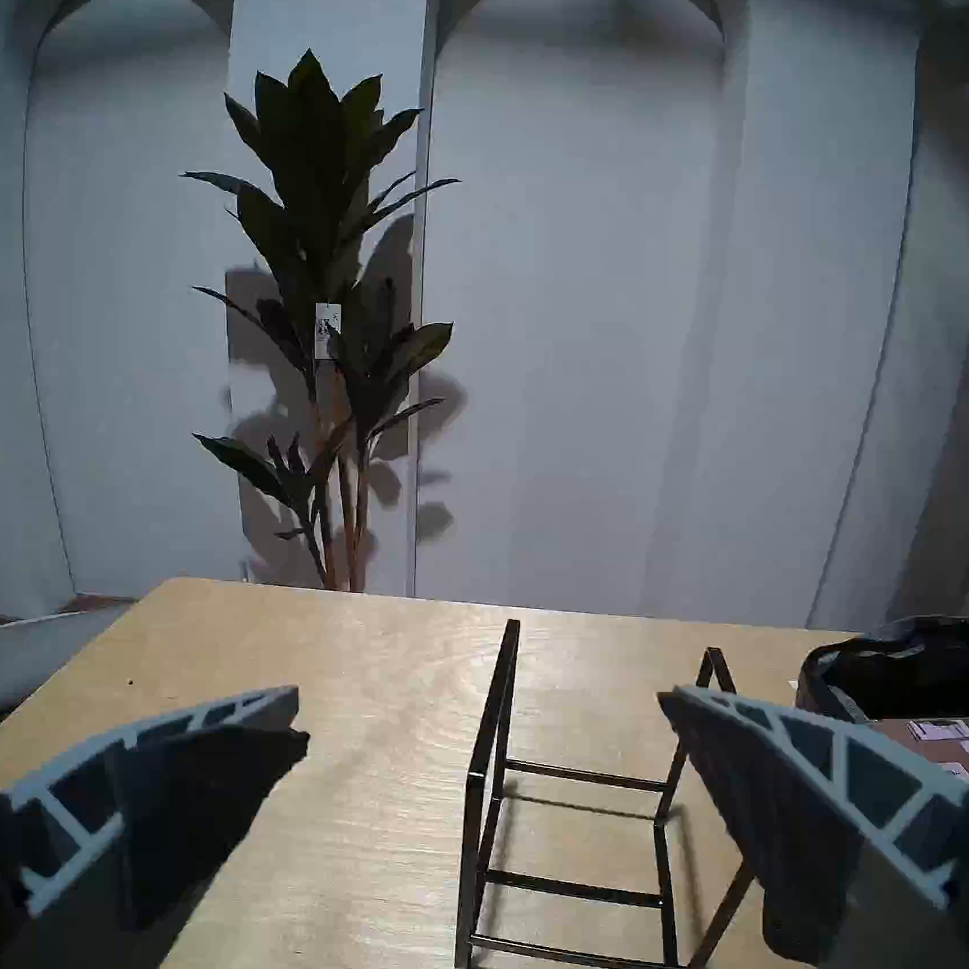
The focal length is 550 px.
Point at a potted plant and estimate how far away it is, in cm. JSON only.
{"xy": [321, 141], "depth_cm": 100.0}
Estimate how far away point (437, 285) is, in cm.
155.1
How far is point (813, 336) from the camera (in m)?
1.414
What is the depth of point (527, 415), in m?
1.691
